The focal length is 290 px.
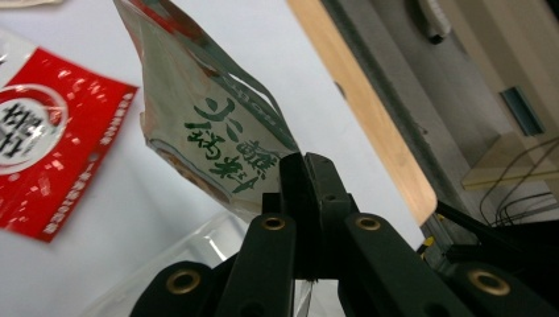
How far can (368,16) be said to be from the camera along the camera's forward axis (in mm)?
1467

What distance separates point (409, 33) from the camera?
1.572m

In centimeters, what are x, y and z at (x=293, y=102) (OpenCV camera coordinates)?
(1.9, -7.4, 38.3)

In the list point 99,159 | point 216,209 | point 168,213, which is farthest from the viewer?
point 216,209

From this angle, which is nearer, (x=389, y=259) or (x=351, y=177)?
(x=389, y=259)

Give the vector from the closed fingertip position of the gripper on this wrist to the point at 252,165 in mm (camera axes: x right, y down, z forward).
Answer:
(-22, -3, 28)

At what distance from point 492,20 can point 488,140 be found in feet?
2.633

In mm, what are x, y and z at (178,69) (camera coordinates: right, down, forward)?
(-38, -34, 108)

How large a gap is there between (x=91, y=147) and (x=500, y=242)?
1.315 meters

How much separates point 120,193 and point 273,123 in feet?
0.734

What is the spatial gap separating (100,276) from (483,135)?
1.924 metres

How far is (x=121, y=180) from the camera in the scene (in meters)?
0.274

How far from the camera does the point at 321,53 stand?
0.453 metres

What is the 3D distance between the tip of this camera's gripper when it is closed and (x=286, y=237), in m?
0.048

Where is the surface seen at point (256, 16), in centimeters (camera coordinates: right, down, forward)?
(-3.1, -19.5, 39.3)

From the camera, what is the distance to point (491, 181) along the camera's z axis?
1304mm

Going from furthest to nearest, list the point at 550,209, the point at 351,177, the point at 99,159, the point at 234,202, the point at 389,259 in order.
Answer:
the point at 550,209 > the point at 351,177 > the point at 99,159 > the point at 234,202 > the point at 389,259

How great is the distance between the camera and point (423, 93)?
4.912 ft

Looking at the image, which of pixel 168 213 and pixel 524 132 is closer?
pixel 168 213

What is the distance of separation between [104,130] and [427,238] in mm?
1332

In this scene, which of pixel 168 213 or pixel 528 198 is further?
pixel 528 198

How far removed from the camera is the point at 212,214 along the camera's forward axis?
302 millimetres

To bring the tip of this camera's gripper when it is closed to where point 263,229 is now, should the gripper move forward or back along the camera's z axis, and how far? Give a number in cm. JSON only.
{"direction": "back", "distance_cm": 4.4}

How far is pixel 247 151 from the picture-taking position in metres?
0.132

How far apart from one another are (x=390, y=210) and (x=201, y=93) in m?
0.364

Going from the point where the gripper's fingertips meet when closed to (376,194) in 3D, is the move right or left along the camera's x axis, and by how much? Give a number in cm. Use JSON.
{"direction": "right", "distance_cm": 12.8}

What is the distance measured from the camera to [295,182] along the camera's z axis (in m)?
0.094
